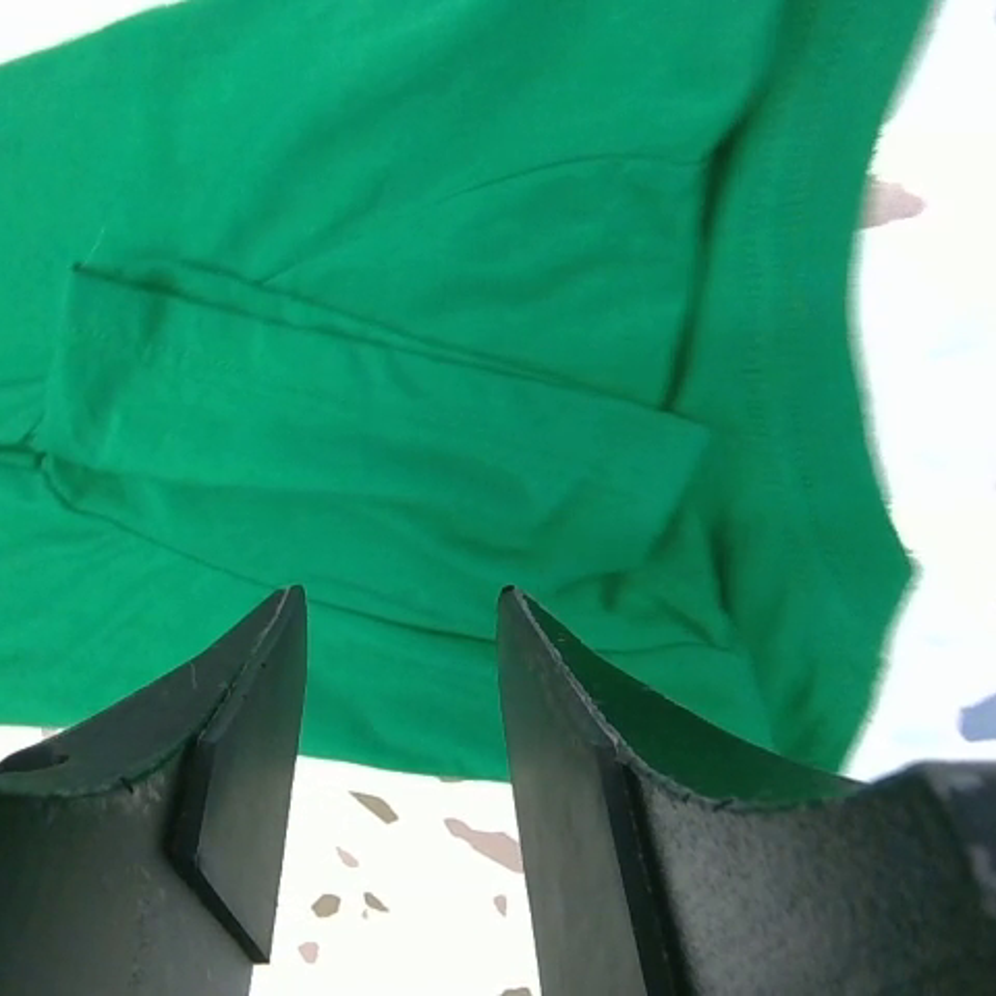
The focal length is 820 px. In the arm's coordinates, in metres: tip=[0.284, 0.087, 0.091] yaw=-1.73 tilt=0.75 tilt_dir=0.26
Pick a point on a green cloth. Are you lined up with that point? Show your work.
Green cloth: at (401, 310)
Spot straight below the gripper: (502, 524)
Gap right in the picture ~ -0.028 m
Gap up in the picture ~ 0.056 m
Picture right, in the arm's axes = (cos(yaw), sin(yaw)) = (cos(-1.73), sin(-1.73)) = (-0.159, -0.987)
Picture up, in the arm's axes = (-sin(yaw), cos(yaw)) = (0.987, -0.159)
Move = gap right * picture right + gap up * picture up = -0.028 * (-0.159, -0.987) + 0.056 * (0.987, -0.159) = (0.060, 0.019) m
Target = tip + move = (0.284, 0.087) + (0.060, 0.019) = (0.344, 0.106) m
Length of the move = sqrt(0.060**2 + 0.019**2) = 0.063 m
Lined up (within 0.02 m)? 0.063 >= 0.02, so no
